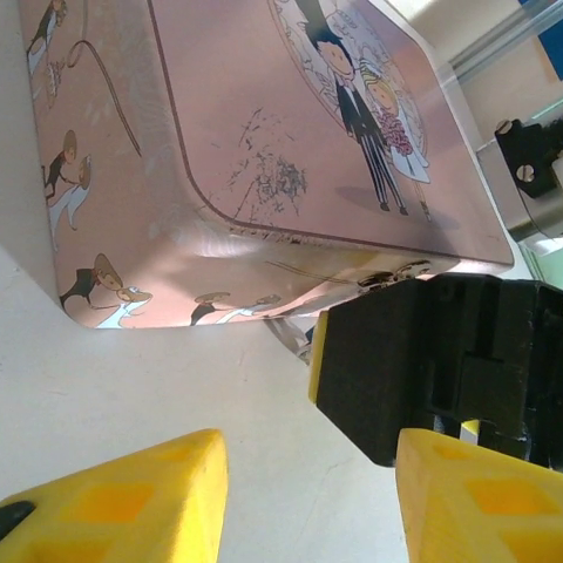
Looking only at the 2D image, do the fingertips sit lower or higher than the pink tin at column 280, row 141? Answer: The fingertips are lower in the 2D image.
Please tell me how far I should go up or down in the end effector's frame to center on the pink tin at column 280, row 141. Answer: Go 49 millimetres up.
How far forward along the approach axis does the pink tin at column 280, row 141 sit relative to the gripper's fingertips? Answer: Estimated 79 millimetres.
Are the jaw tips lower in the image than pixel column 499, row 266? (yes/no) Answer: Yes.
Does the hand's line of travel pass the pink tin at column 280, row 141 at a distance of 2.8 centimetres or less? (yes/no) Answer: No.
